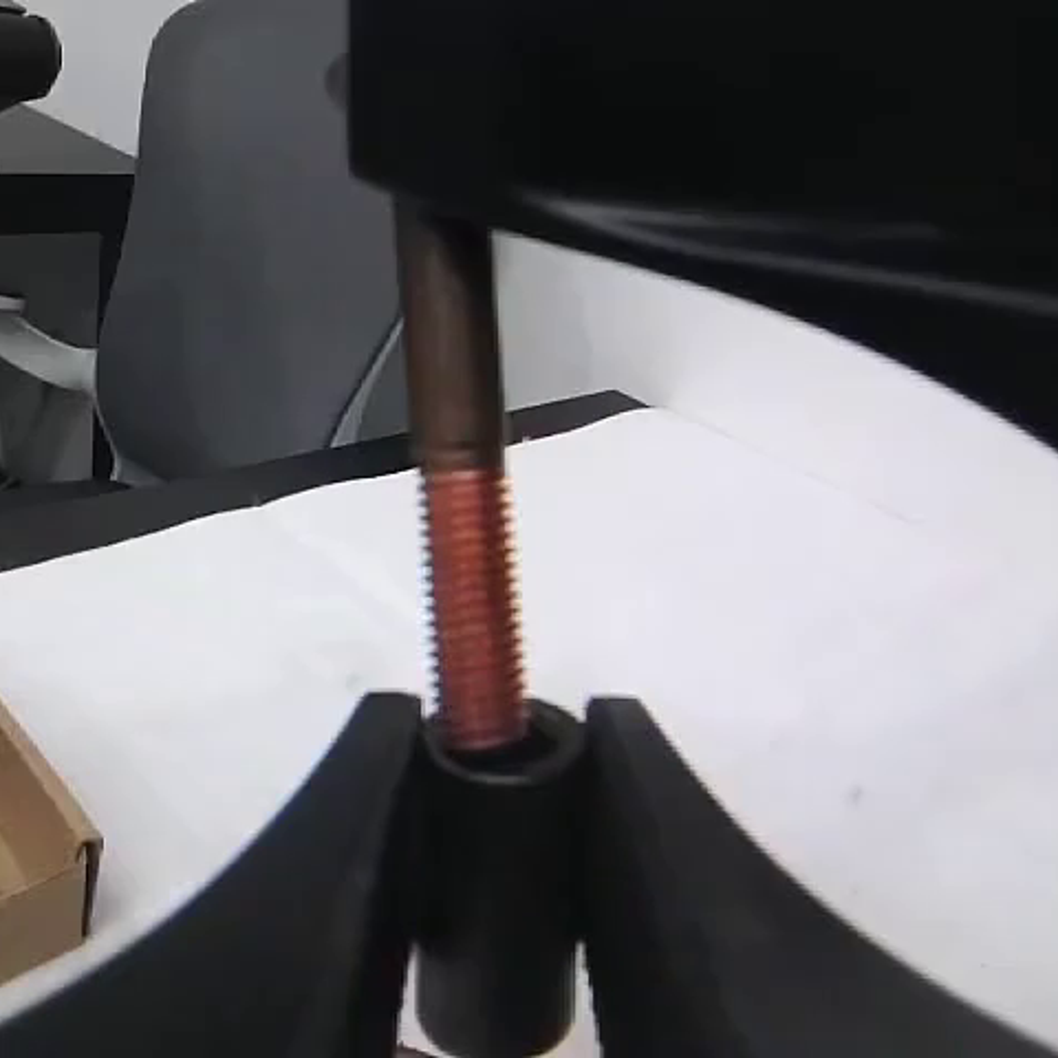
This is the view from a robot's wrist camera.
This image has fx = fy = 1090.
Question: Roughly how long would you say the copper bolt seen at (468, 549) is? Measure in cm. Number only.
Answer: 4.8

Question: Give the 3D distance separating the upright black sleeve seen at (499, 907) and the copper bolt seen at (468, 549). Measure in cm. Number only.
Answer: 3.3

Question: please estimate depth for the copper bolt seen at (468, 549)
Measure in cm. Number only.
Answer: 10.0

